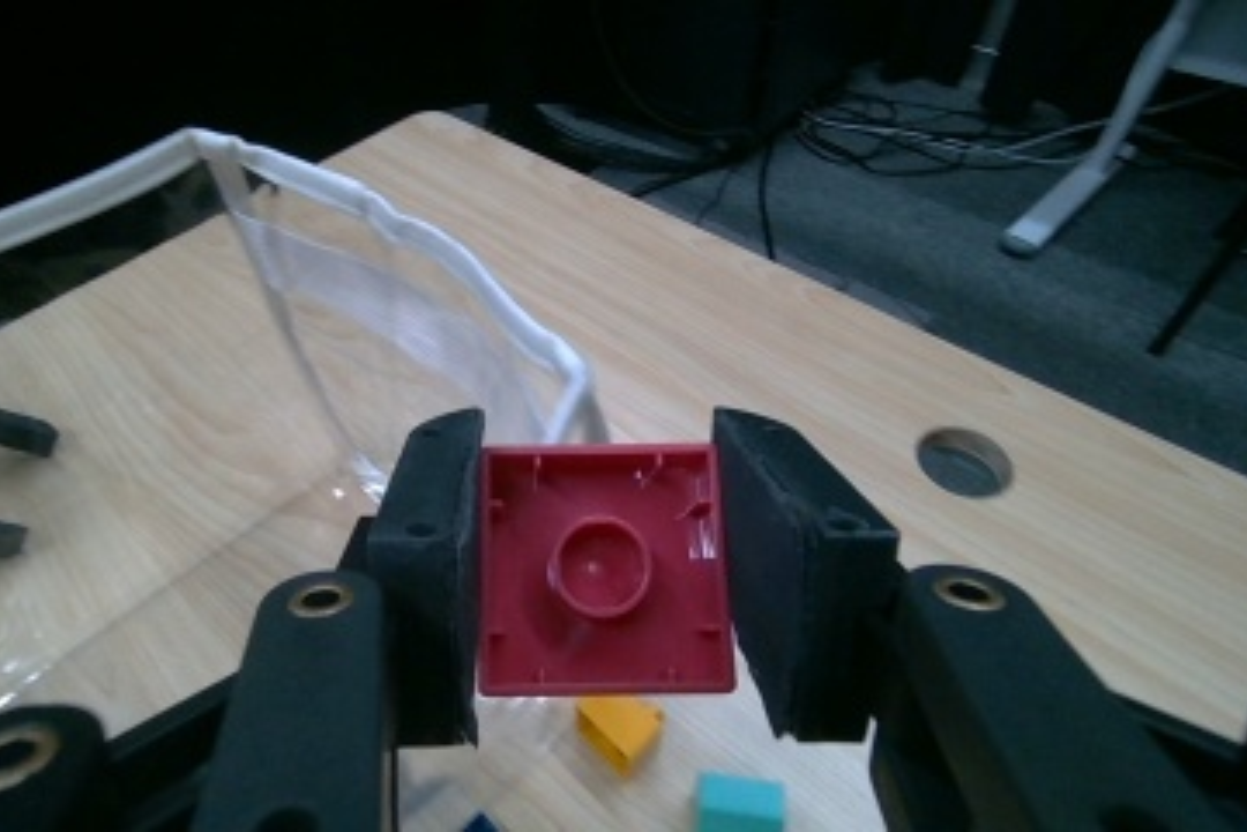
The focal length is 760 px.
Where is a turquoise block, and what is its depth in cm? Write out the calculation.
Location: (746, 799)
Endpoints: (697, 802), (784, 802)
Apparent span = 784 − 697 = 87 px
Physical span ≈ 3.2 cm
Distance from the camera = focal length × physical span ÷ apparent span = 760 × 3.2 ÷ 87 = 28.0 cm
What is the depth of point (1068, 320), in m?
1.40
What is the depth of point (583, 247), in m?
0.56
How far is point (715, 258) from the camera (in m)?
0.54
